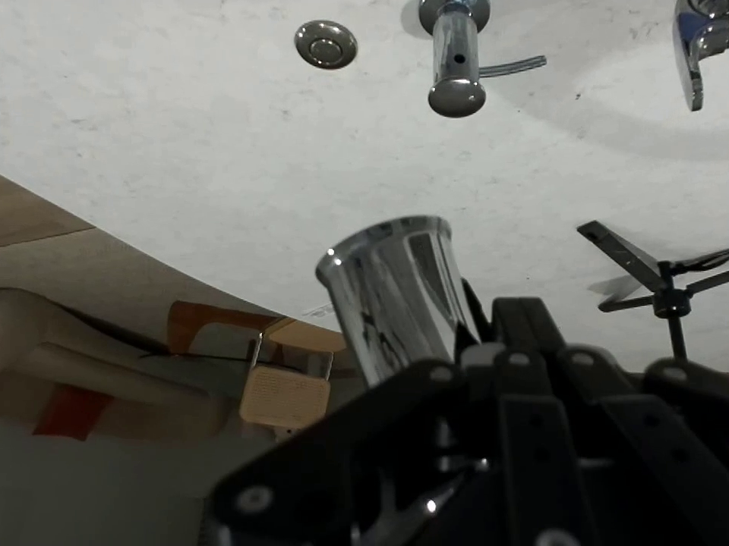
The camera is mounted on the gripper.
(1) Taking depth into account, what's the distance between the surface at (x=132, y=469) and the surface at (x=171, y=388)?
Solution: around 32.9 inches
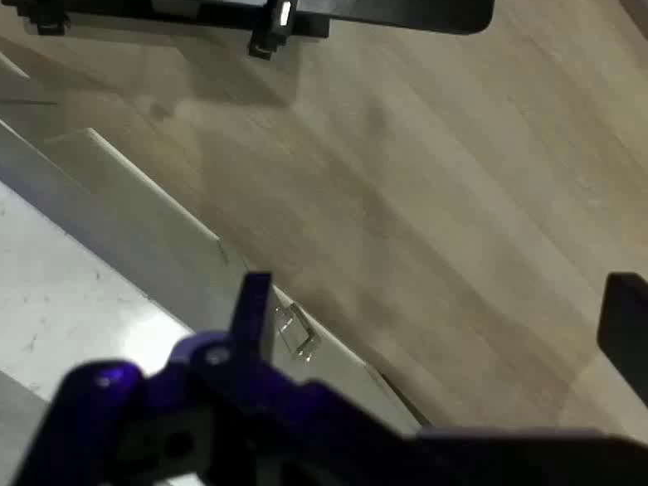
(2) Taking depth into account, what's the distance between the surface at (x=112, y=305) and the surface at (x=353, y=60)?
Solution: around 42.5 inches
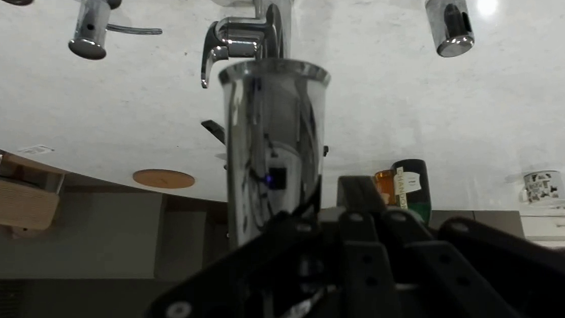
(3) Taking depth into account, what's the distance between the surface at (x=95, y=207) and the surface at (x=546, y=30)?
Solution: around 184.3 inches
